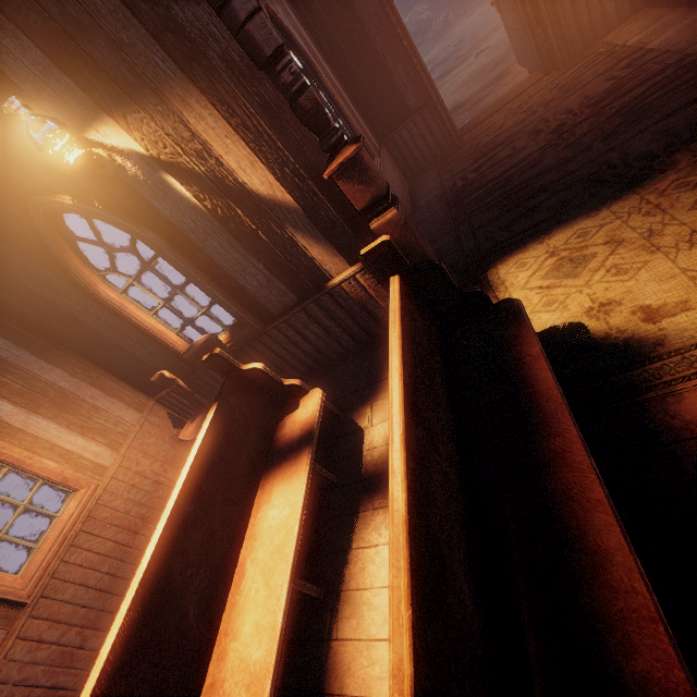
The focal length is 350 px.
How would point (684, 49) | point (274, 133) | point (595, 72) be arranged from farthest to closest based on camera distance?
point (595, 72) → point (684, 49) → point (274, 133)

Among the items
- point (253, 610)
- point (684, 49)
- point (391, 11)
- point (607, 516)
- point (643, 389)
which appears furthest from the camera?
point (391, 11)

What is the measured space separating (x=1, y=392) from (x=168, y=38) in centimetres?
401

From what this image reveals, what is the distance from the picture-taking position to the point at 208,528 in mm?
2309

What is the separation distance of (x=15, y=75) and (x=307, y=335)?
3.04m

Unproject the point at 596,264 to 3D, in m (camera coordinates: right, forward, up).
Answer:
(1.85, 2.60, 0.63)

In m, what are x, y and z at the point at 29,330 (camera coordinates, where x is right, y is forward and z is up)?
(-3.95, 4.32, 0.22)

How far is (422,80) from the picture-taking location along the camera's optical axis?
5.43m

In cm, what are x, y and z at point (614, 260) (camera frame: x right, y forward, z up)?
(192, 251, 63)

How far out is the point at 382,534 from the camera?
2.39 metres

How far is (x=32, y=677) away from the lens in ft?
10.5

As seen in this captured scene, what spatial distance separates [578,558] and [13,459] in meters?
5.02

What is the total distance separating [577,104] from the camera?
166 inches

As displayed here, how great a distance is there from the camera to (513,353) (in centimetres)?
198

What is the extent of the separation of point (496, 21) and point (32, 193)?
19497 mm

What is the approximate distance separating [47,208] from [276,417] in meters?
2.79

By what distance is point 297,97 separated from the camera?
2.52 meters

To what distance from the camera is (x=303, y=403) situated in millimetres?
3080

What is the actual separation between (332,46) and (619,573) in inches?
270

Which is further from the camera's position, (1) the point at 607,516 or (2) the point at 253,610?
(2) the point at 253,610

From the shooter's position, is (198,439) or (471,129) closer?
(198,439)

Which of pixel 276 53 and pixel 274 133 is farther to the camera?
pixel 274 133

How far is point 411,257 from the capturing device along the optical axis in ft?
10.7
